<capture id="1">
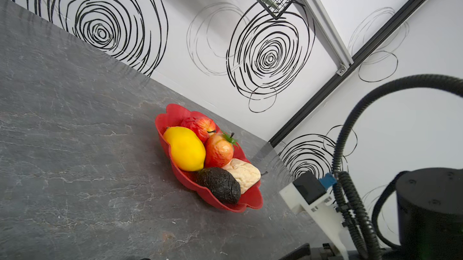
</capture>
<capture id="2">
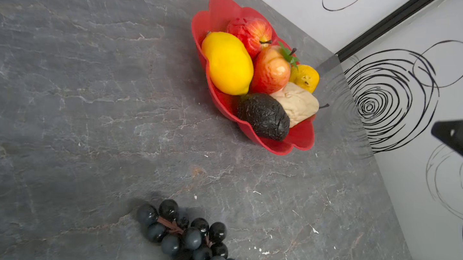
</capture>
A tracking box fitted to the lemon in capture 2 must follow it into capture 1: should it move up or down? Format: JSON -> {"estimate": "down"}
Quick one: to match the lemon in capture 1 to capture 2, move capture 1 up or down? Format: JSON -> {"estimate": "up"}
